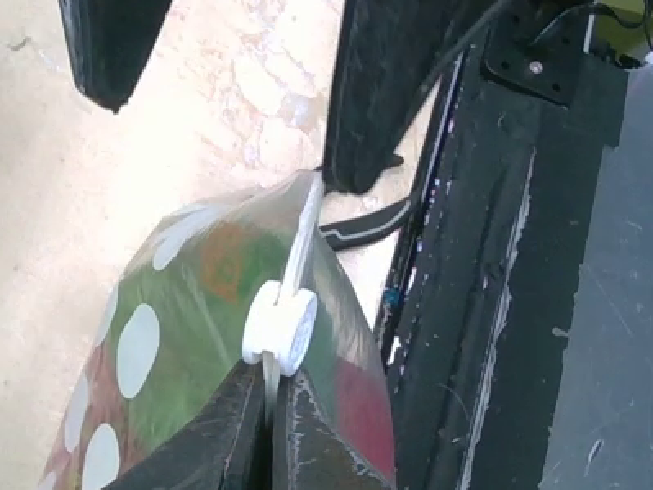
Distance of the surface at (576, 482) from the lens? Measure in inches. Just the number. 16.9
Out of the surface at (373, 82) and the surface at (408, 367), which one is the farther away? surface at (408, 367)
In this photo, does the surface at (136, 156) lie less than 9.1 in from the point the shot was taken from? no
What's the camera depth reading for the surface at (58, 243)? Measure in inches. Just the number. 15.4
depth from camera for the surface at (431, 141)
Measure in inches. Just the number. 18.7
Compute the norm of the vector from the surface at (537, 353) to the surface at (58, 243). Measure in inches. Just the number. 11.7
